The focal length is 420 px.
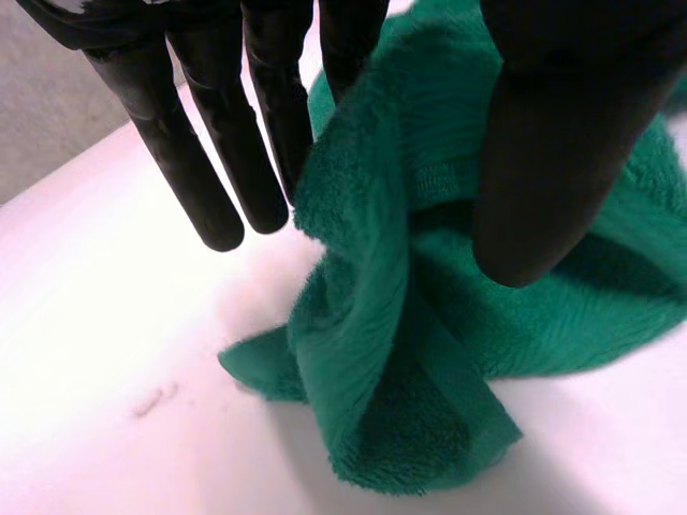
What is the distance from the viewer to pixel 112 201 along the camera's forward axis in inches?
16.85

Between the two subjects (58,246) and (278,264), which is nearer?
(278,264)

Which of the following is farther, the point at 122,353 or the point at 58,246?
the point at 58,246

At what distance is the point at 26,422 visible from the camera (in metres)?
0.237

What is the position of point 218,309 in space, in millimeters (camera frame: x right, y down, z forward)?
(-70, 27, 233)

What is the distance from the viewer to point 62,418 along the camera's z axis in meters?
0.226

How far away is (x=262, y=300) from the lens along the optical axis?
0.223 metres

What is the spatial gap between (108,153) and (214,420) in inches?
20.10

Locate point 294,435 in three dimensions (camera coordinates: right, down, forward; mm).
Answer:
(-20, 69, 166)

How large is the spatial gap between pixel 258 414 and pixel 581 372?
126 millimetres

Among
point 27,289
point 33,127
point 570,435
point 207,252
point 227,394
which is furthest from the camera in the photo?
point 33,127

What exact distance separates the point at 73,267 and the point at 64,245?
0.061m

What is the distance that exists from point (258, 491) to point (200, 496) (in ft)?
0.085

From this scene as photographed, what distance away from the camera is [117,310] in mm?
277

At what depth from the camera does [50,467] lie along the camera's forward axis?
0.668 ft

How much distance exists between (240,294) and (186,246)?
0.291 ft

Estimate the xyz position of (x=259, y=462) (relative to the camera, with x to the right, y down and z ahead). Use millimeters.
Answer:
(-33, 79, 163)

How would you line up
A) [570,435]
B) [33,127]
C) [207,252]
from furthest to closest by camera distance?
[33,127] → [207,252] → [570,435]

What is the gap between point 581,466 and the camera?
13.1 centimetres

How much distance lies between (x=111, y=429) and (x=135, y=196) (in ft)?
0.877

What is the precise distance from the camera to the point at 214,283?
0.827 ft

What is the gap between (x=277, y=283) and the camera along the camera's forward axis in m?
0.227

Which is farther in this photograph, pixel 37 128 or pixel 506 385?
pixel 37 128
